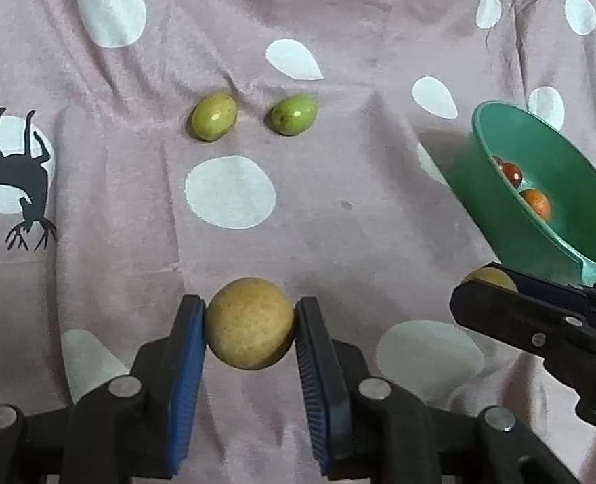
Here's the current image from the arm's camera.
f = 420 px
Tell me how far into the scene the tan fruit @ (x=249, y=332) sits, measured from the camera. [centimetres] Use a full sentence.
From the viewpoint of this photo, the tan fruit @ (x=249, y=332) is 10.5 centimetres away.
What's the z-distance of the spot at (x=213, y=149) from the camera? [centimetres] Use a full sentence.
The camera sees the spot at (x=213, y=149) at a depth of 32.4 centimetres.
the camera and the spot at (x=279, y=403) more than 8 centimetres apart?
Yes
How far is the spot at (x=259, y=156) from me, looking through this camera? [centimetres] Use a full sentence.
The depth of the spot at (x=259, y=156) is 33.4 centimetres.
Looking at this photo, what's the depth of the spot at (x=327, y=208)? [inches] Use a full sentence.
In camera coordinates, the spot at (x=327, y=208) has a depth of 12.6 inches.
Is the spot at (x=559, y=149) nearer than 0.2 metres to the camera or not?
No
